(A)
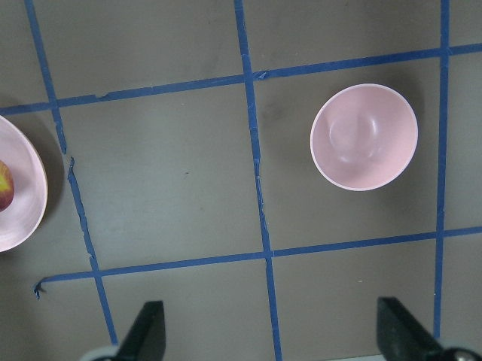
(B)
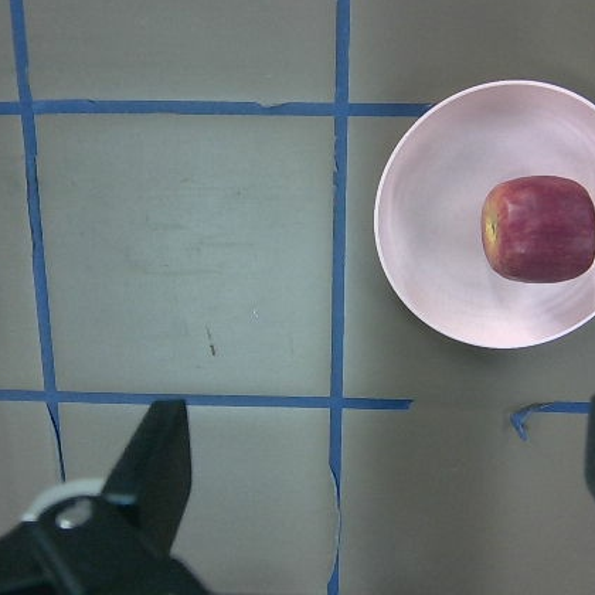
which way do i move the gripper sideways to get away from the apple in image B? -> left
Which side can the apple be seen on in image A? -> left
